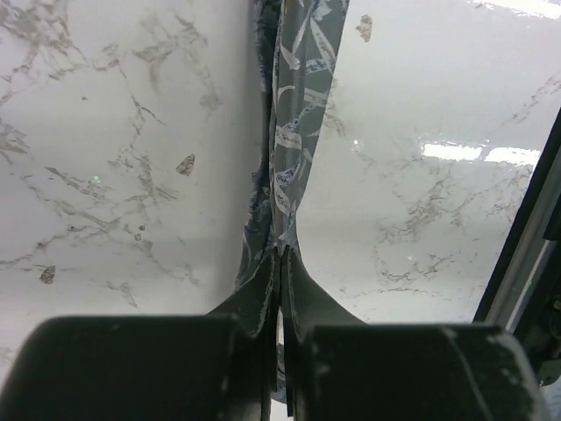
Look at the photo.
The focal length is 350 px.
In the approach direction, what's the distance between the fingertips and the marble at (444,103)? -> Around 0.08 meters.
